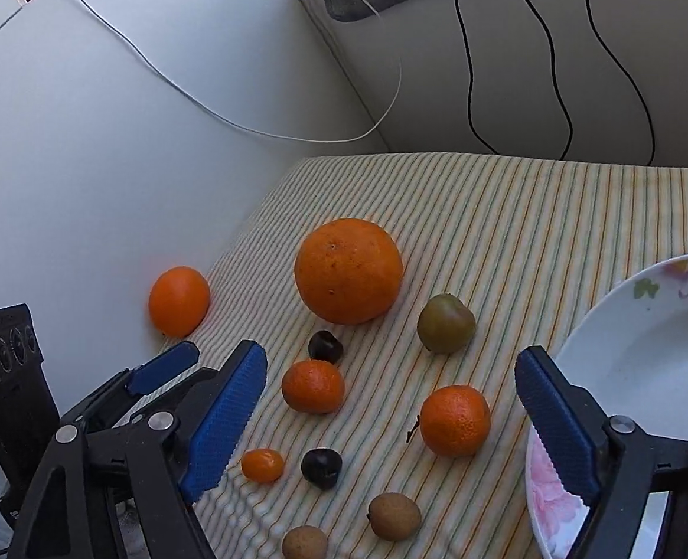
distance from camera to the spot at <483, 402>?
162 mm.

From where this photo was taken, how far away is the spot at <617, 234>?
180 mm.

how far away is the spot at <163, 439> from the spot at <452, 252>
220 mm.

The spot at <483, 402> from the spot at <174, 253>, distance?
339 mm.

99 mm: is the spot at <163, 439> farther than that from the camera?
No.

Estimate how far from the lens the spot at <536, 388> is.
87 mm.

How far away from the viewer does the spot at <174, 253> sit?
369 mm.

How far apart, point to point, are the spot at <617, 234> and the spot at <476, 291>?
102 mm.

